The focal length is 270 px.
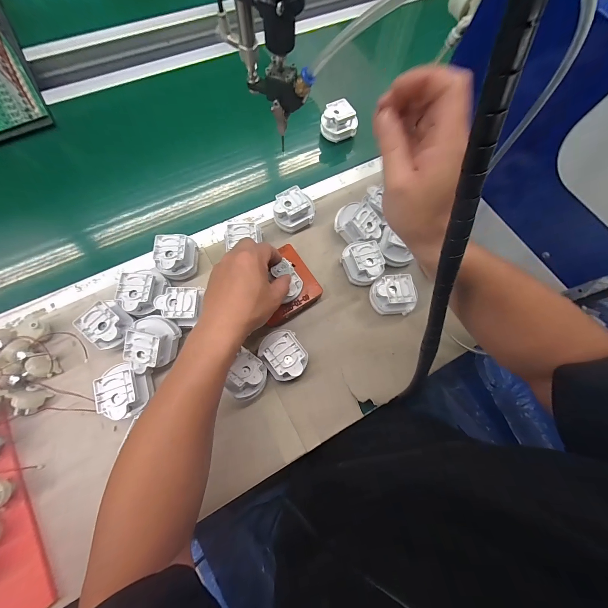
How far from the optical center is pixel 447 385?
851mm

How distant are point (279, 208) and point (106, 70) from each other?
669mm

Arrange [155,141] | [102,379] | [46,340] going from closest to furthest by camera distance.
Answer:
[102,379], [46,340], [155,141]

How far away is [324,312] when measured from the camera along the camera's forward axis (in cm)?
44.2

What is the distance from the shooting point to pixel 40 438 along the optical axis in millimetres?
345

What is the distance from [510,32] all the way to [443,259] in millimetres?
123

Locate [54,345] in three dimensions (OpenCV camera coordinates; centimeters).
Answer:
(-35.7, 6.0, 38.3)

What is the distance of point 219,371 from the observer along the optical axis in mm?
257

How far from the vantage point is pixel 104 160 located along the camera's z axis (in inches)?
28.09

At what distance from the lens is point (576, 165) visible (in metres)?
0.291

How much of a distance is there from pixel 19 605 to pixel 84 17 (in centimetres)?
133.4

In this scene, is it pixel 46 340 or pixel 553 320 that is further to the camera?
pixel 46 340

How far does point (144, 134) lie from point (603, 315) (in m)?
1.372

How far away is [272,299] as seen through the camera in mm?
300

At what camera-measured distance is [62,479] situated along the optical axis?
340 millimetres

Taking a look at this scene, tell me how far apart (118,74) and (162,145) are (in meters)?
0.168

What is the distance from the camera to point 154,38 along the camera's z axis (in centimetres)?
69.1

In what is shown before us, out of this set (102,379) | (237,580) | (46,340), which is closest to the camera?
(102,379)

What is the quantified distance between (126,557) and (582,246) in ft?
1.819

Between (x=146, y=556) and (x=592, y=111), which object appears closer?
(x=146, y=556)

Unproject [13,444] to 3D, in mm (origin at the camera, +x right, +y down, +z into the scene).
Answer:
(-375, 181, 345)

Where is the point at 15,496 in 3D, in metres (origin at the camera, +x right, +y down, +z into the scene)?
(-0.348, 0.233, 0.322)

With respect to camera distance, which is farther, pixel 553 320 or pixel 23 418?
pixel 23 418
